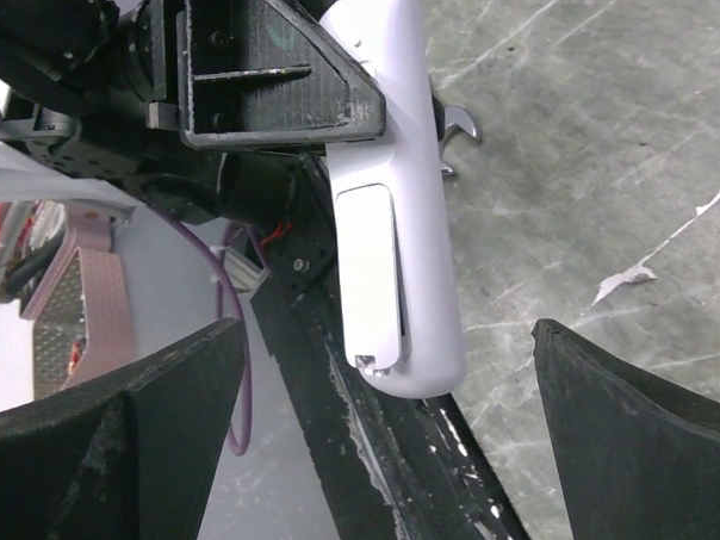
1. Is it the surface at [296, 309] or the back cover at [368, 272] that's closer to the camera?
The back cover at [368, 272]
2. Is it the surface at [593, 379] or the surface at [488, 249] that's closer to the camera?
The surface at [593, 379]
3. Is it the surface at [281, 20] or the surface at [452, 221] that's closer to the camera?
The surface at [281, 20]
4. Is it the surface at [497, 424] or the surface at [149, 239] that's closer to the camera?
The surface at [497, 424]
